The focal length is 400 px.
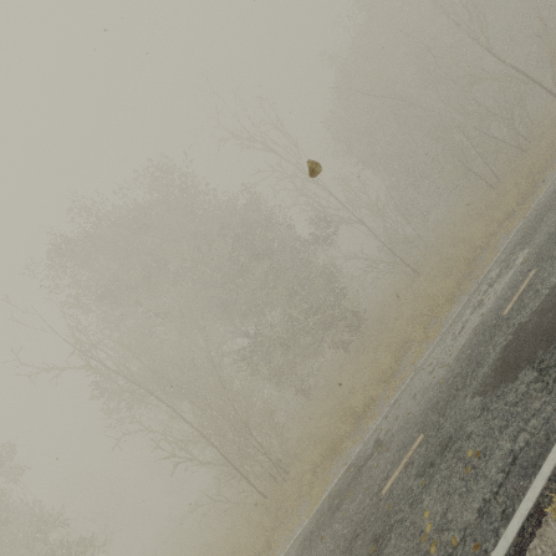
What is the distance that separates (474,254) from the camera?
15.9 meters

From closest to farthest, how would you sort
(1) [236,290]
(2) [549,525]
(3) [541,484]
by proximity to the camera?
(2) [549,525] < (3) [541,484] < (1) [236,290]

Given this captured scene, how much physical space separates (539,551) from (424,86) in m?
31.3

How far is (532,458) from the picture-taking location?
540cm

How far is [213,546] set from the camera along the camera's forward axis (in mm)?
20093

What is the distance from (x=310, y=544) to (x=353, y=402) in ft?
18.5

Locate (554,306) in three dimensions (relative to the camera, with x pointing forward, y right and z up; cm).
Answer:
(753, 555, -57)

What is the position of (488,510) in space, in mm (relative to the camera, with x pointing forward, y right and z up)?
(5465, 2999, -3301)

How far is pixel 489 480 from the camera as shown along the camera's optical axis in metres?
5.83

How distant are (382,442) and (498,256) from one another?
7.54 metres

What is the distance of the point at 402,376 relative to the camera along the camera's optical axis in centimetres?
1356

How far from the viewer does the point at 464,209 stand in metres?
26.5

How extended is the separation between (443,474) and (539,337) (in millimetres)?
3145

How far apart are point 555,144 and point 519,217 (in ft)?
17.7

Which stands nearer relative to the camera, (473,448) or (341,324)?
(473,448)

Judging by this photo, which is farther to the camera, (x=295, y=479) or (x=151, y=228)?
(x=151, y=228)

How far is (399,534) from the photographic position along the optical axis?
682 centimetres

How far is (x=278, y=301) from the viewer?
24086 mm

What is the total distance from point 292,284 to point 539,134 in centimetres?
1710

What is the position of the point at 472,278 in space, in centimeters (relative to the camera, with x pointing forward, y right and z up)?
(1457, 743, 0)

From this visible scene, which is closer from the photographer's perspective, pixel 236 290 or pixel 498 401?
pixel 498 401

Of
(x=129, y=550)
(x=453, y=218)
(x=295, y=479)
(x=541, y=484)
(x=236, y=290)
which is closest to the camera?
(x=541, y=484)

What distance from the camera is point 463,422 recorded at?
7502mm
